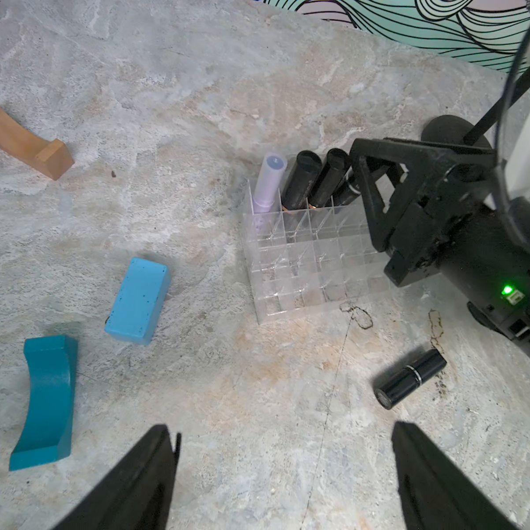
After a 34 cm push forward along its pointing axis, is the end effector still shy of the pale lavender tube @ [268, 183]?
(a) No
(b) Yes

a

I need to know which of the tan wooden block @ [17, 138] and the teal curved block @ [46, 403] is closer to the gripper fingertips.
(a) the tan wooden block
(b) the teal curved block

b

Am I to the right of the pale lavender tube @ [268, 183], meaning I should slide left?
(a) Yes
(b) No

a

Along the tool's pointing axis, how far past the tip is the light blue block @ [138, 300]?
(a) 12.8 cm
(b) 27.9 cm

a

